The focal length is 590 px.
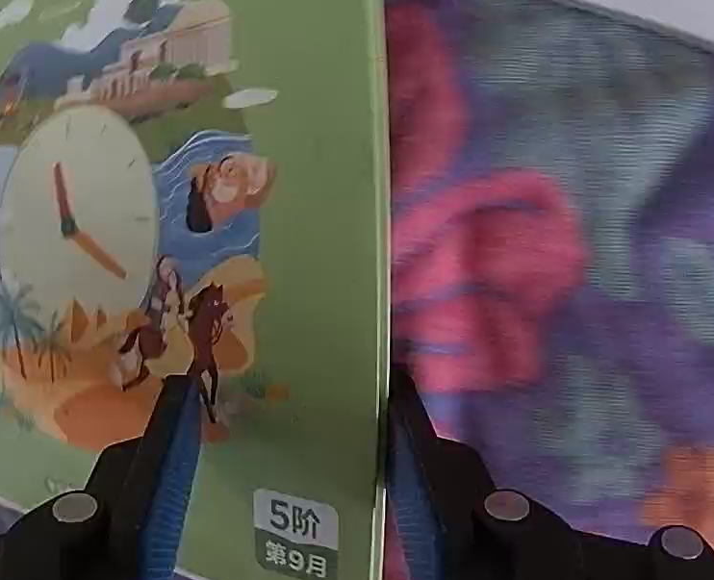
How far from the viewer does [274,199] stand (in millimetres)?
120

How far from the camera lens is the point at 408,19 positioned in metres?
0.12

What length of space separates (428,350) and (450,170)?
38 mm

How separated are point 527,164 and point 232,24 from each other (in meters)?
0.07

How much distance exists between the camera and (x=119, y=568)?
0.07 metres

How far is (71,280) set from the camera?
0.14 metres

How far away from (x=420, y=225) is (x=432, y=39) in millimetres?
41

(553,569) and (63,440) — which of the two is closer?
(553,569)

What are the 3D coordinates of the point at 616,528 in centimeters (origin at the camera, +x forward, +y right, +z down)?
(11.2, 5.7, 5.2)

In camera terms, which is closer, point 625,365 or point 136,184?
point 625,365

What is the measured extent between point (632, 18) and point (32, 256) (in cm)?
16.2

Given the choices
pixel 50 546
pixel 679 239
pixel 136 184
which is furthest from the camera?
pixel 136 184

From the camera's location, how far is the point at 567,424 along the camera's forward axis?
0.12 meters

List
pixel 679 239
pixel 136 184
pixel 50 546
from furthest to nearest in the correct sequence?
pixel 136 184 → pixel 679 239 → pixel 50 546

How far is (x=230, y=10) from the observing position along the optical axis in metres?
0.12

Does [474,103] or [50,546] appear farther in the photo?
[474,103]

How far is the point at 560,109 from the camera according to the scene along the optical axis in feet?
0.37

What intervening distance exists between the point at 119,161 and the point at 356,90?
62mm

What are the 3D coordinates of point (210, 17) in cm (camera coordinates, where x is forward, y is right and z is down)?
(12.2, -3.2, -6.2)

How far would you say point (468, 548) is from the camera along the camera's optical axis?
74mm

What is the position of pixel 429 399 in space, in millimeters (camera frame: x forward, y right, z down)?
(124, 16, 23)

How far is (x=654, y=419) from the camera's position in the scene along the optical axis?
110mm
